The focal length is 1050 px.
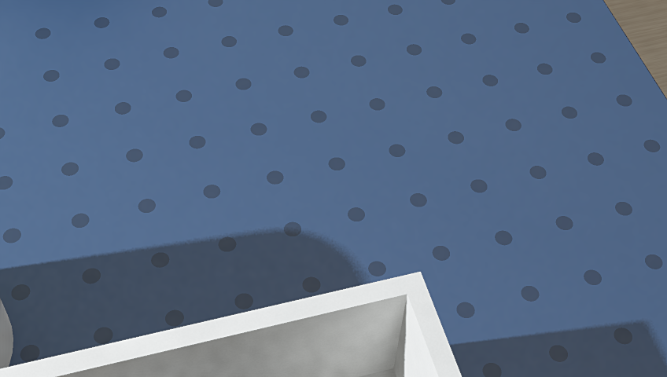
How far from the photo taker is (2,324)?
1.636ft

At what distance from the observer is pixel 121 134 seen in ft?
1.962

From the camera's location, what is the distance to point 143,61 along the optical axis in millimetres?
632

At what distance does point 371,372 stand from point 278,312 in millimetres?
84

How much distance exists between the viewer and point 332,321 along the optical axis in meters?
0.457

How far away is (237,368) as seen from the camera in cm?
46.7

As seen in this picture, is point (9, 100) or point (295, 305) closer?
point (295, 305)

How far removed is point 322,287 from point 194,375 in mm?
104

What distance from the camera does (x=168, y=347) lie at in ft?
1.434

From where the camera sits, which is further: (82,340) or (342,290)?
(82,340)

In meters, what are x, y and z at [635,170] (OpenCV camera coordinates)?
(0.172, -0.011, 0.597)

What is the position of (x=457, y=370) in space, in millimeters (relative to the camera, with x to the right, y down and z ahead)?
(51, 76, 436)

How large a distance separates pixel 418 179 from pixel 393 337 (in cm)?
12.6

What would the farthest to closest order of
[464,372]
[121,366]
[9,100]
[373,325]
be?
1. [9,100]
2. [464,372]
3. [373,325]
4. [121,366]

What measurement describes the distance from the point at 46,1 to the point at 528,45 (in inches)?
11.92

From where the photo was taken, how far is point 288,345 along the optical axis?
0.463 meters

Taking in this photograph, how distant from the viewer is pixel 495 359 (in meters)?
0.523

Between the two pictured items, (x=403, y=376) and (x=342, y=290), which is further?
(x=403, y=376)

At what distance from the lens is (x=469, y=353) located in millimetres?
524

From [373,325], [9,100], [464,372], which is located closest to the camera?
[373,325]

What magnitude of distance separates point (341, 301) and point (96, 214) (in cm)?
17.7

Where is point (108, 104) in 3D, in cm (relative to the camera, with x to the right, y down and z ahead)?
(-13.1, -4.9, 61.1)

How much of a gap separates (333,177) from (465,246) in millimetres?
84
